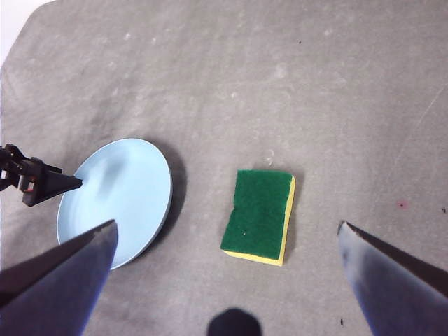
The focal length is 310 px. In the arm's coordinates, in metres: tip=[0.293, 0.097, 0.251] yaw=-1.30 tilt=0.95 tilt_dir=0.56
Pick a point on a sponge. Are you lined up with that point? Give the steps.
Sponge: at (254, 237)
Spot straight below the gripper: (312, 302)
Offset right in the image ≈ -0.049 m
Offset up in the image ≈ 0.062 m
Image right, in the arm's axes = (cos(yaw), sin(yaw)) = (cos(-1.30), sin(-1.30)) = (0.267, -0.964)
Image up, in the arm's axes = (-sin(yaw), cos(yaw)) = (0.964, 0.267)
Move = offset right × image right + offset up × image up = -0.049 × (0.267, -0.964) + 0.062 × (0.964, 0.267) = (0.047, 0.064) m
Goal = tip + move = (0.293, 0.097) + (0.047, 0.064) = (0.340, 0.161) m
Length of the move = √(0.047² + 0.064²) = 0.079 m
Lined up (within 0.02 m)? 0.079 ≥ 0.02, so no
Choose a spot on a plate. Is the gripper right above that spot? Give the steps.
Plate: at (127, 188)
Spot straight below the gripper: (312, 302)
Offset right in the image ≈ -0.255 m
Offset up in the image ≈ 0.167 m
Image right, in the arm's axes = (cos(yaw), sin(yaw)) = (cos(-1.30), sin(-1.30)) = (0.267, -0.964)
Image up, in the arm's axes = (-sin(yaw), cos(yaw)) = (0.964, 0.267)
Move = offset right × image right + offset up × image up = -0.255 × (0.267, -0.964) + 0.167 × (0.964, 0.267) = (0.093, 0.290) m
Goal = tip + move = (0.293, 0.097) + (0.093, 0.290) = (0.386, 0.387) m
Length of the move = √(0.093² + 0.290²) = 0.305 m
Lined up (within 0.02 m)? 0.305 ≥ 0.02, so no
